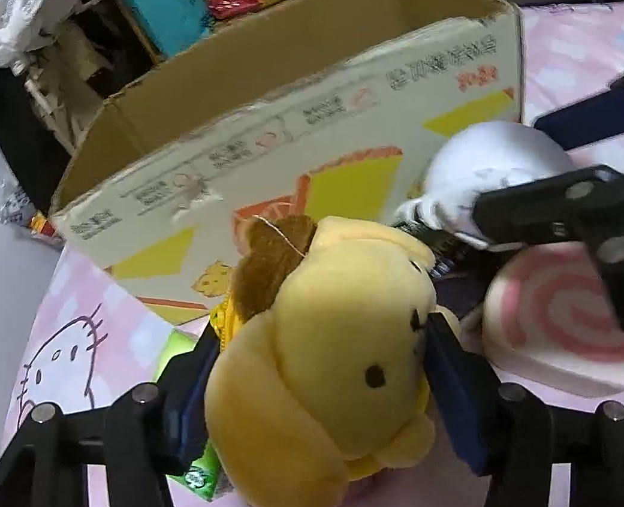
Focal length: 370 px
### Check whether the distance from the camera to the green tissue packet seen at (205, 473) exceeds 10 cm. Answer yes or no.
Yes.

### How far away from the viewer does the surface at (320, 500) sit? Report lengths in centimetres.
About 7.3 cm.

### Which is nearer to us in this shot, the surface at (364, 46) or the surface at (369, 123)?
The surface at (369, 123).

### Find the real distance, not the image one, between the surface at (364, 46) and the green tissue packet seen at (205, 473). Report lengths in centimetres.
About 29.6 cm.

